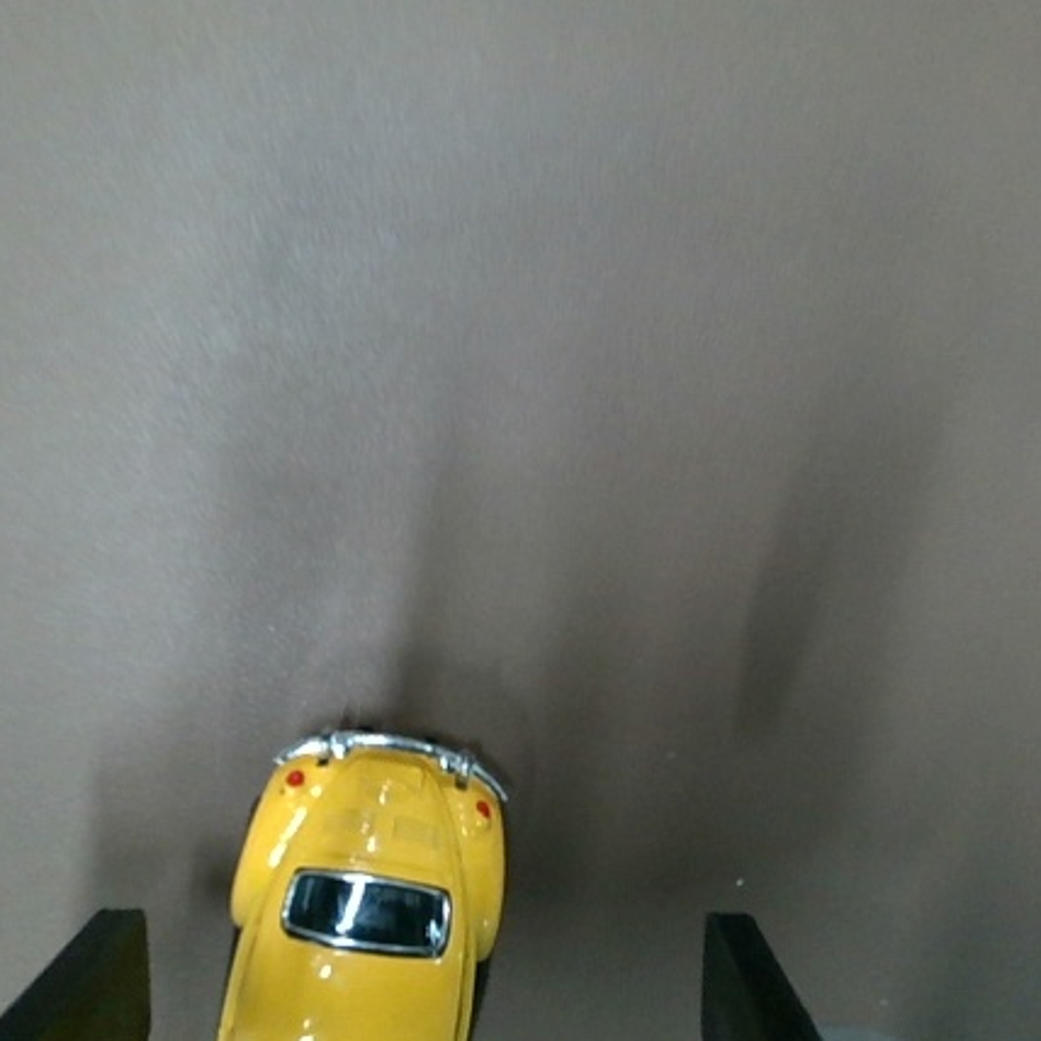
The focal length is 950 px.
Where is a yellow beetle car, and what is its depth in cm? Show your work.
Pixel: (370, 862)
Edge pixels: (239, 934), (482, 973)
Size in pixels = √((482 - 239)² + (973 - 934)²) = 246 px
Actual size ≈ 3.8 cm
Distance from the camera = focal length · actual size / size in pixels = 950 · 3.8 / 246 = 14.7 cm
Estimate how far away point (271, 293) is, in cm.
16.4
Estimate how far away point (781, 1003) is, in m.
0.12
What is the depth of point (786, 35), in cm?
16.5
